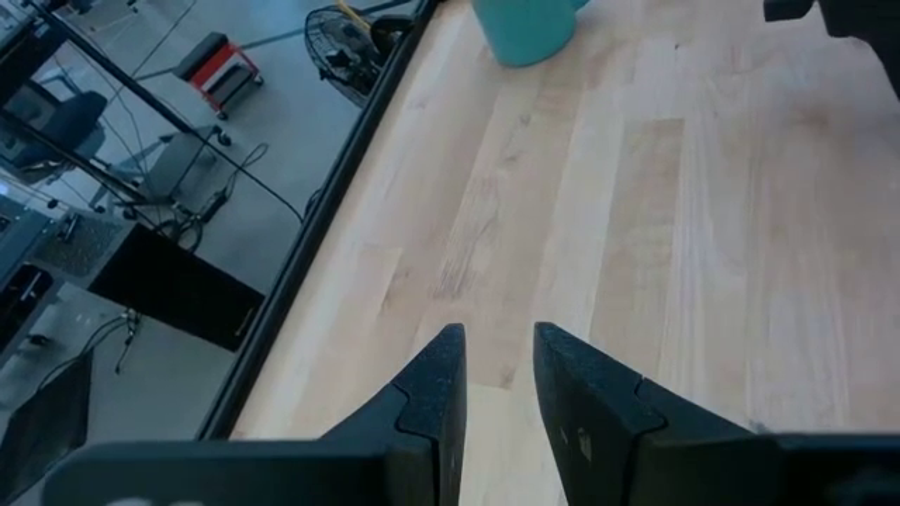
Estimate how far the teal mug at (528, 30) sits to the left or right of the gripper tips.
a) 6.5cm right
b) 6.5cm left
a) 6.5cm right
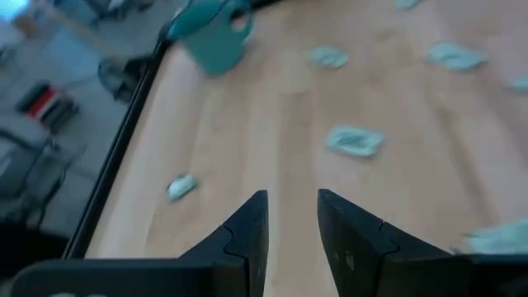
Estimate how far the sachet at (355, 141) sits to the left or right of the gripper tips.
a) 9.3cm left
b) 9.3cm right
b) 9.3cm right
